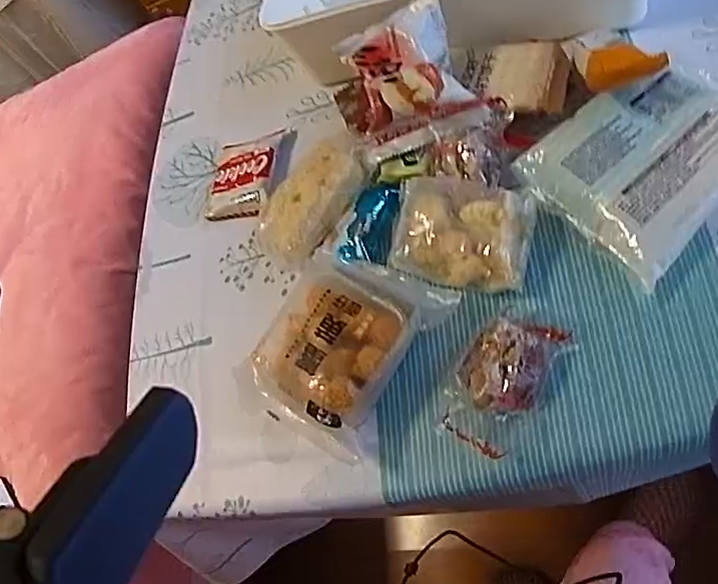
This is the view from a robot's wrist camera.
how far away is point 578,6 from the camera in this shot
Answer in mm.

406 mm.

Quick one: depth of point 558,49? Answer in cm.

40.3 cm.

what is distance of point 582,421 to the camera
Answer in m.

0.336 m.

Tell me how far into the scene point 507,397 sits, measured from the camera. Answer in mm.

342 mm.

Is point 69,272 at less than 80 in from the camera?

Yes.

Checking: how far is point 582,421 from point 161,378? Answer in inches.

12.7 in.

